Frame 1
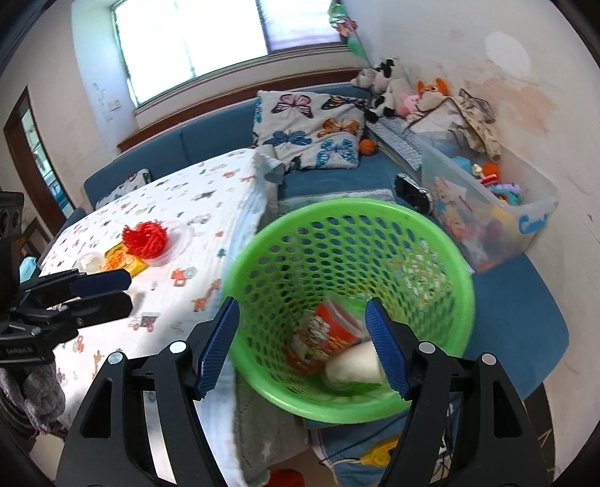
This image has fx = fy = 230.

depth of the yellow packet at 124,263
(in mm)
~294 mm
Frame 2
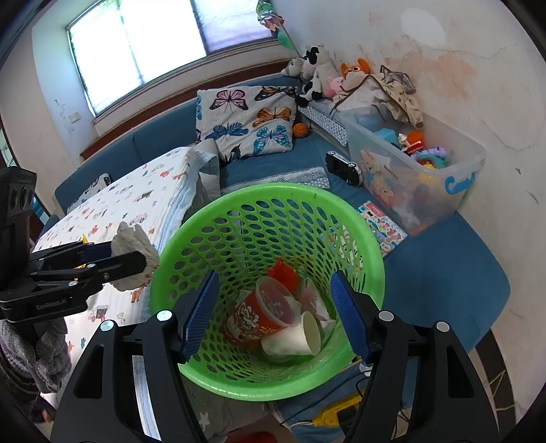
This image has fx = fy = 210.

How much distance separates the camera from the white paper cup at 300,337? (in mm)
~274 mm
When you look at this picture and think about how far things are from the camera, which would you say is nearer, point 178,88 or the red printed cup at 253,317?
the red printed cup at 253,317
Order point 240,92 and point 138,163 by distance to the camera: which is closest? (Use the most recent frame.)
point 240,92
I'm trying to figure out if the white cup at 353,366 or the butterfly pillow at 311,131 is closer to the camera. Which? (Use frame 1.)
the white cup
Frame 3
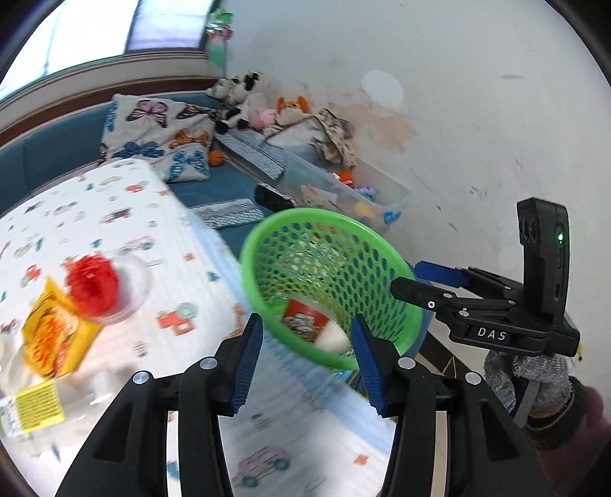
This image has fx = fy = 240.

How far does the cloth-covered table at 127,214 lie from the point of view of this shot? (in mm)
~278 mm
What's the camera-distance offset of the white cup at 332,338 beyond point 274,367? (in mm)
~199 mm
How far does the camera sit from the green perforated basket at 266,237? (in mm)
~338 mm
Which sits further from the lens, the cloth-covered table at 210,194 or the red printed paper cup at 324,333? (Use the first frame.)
the cloth-covered table
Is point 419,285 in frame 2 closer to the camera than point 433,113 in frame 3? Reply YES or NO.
YES
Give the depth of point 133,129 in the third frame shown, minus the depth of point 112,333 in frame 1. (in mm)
484 mm
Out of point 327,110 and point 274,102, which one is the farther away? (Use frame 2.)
point 274,102
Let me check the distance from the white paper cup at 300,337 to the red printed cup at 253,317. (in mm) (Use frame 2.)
~78 mm
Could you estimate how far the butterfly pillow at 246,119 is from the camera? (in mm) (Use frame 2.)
~1050 mm
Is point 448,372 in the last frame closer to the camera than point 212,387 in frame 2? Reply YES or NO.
NO
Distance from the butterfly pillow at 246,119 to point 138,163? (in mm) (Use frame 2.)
~795 mm
